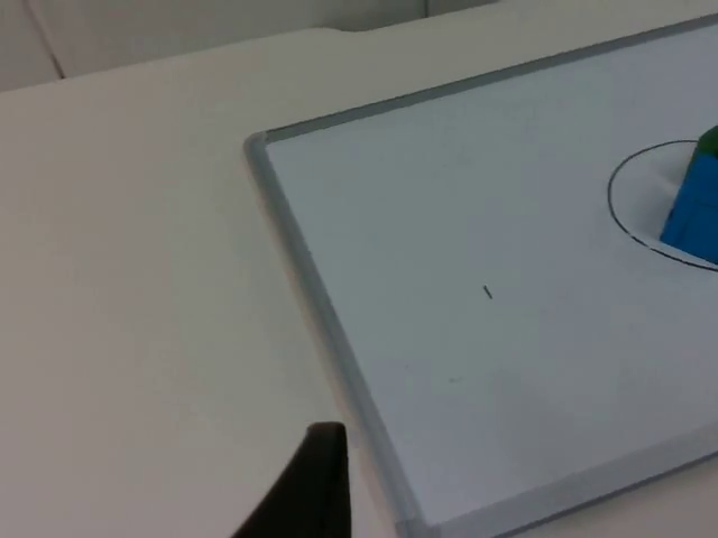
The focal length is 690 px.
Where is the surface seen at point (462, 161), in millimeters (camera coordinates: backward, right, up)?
(-575, 83, 99)

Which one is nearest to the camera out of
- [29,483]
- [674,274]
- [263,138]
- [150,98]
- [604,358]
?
[29,483]

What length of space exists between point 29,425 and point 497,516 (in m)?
0.29

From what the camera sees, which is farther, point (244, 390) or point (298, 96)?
point (298, 96)

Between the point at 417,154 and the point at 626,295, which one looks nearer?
the point at 626,295

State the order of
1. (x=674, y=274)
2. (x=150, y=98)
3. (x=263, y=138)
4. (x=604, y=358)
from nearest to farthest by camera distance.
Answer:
(x=604, y=358) < (x=674, y=274) < (x=263, y=138) < (x=150, y=98)

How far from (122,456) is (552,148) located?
407 millimetres

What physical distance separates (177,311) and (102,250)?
0.09 metres

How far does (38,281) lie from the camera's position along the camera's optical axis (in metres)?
0.51

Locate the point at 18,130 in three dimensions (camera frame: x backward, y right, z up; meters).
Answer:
(-0.631, -0.313, 0.137)

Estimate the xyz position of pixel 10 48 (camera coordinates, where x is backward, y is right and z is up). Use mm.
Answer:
(-655, -333, 220)

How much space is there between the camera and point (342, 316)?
476mm

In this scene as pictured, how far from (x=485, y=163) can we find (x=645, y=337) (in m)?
0.20

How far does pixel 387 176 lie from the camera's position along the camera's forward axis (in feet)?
1.86

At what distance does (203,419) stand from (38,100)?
1.331 ft

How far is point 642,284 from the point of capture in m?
0.48

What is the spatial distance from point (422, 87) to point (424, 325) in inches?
11.00

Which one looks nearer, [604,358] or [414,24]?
[604,358]

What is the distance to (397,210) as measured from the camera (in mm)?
542

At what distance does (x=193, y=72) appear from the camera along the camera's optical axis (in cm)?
68.1

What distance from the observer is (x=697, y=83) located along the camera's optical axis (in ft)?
2.06

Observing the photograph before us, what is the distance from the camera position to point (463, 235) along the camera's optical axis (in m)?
0.52

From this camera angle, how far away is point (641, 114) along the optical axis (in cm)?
60.3
